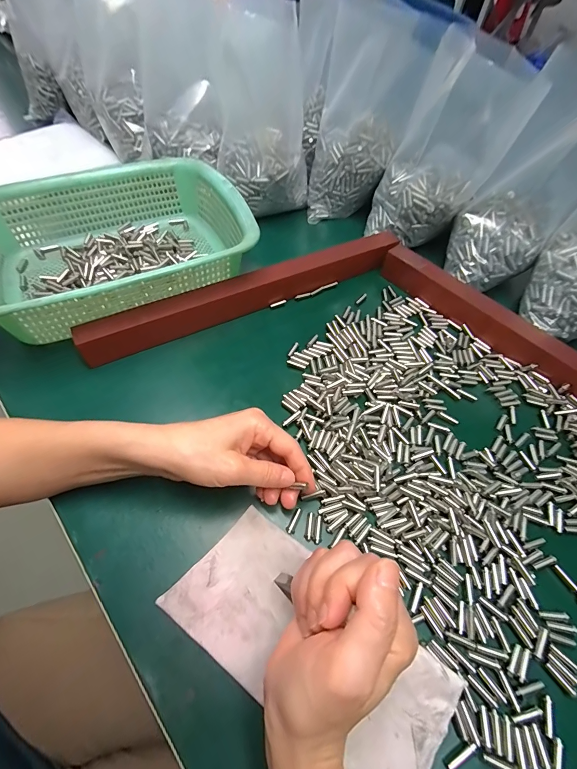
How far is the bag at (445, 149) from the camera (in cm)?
43.0
